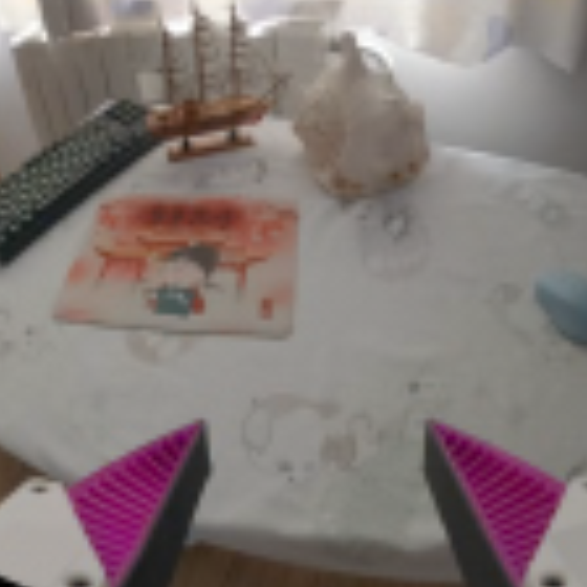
What's the range from the camera to the point at column 196, row 91? I need it in m.

Close to 0.566 m.

Checking: how far is the point at column 212, row 55 from my camera right now? I need it in m.

0.532 m, roughly.

Need depth of the point at column 81, row 463 from the camera. I need it in m.

Its depth is about 0.348 m.

What's farther from the viewpoint: the point at column 285, row 573 or the point at column 248, row 18?

The point at column 285, row 573, I'd say.

What's the range from the camera to the point at column 2, row 369? I need it in m.

Looks like 0.401 m.

